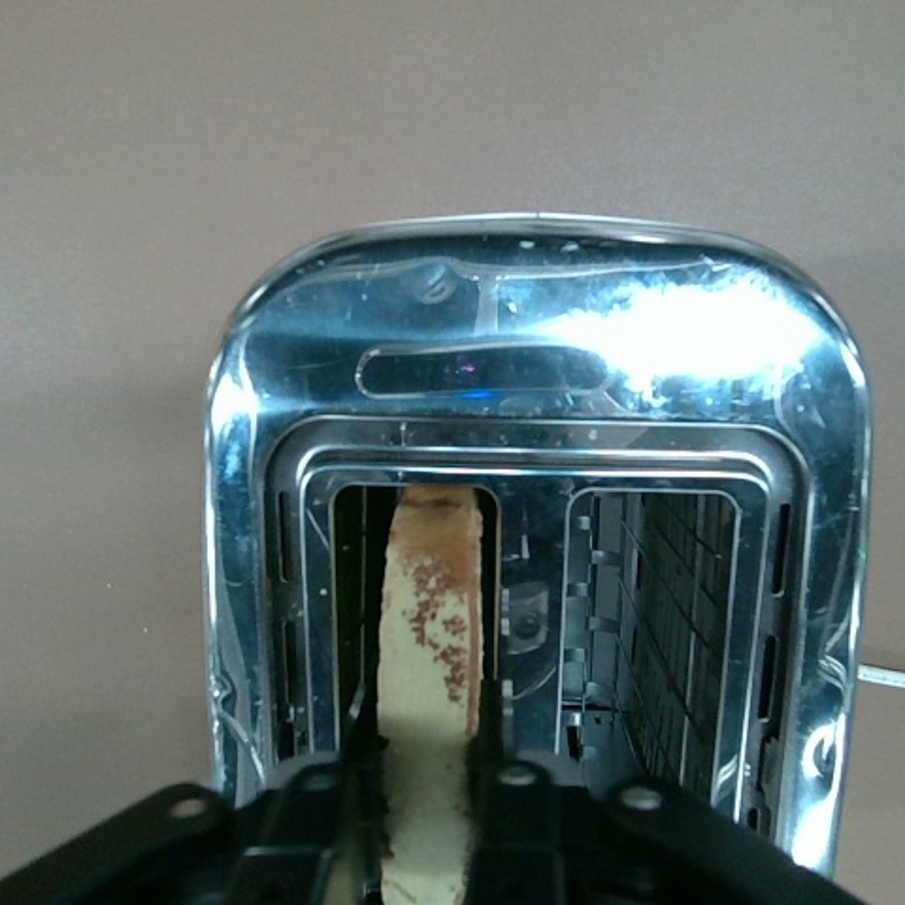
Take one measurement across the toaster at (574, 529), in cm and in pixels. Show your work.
Physical size ≈ 14.6 cm
Endpoints: (206, 489), (863, 562)
Size in pixels = √((863 - 206)² + (562 - 489)²) = 661 px
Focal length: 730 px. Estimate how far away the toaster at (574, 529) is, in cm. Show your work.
Distance = focal length · physical size / size in pixels = 730 · 14.6 / 661 = 16.1 cm
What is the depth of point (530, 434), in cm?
15.4
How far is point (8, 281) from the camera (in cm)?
33.5
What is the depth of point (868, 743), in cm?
36.1
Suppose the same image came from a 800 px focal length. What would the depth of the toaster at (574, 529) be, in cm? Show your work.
Distance = focal length · physical size / size in pixels = 800 · 14.6 / 661 = 17.7 cm
